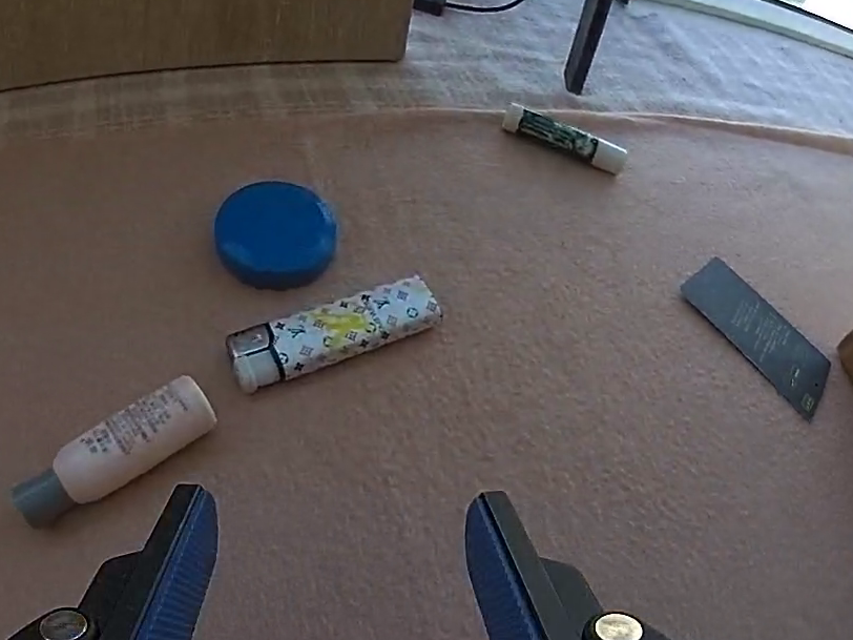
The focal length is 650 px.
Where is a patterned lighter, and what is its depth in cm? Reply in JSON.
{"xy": [336, 332], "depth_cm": 23.6}
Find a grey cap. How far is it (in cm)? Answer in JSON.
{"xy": [43, 497], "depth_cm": 18.1}
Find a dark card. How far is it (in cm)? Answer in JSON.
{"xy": [756, 337], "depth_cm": 28.3}
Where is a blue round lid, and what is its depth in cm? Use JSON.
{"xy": [276, 232], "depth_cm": 25.6}
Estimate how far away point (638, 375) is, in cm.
25.9
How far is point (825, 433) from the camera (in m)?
0.259
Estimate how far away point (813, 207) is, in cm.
36.1
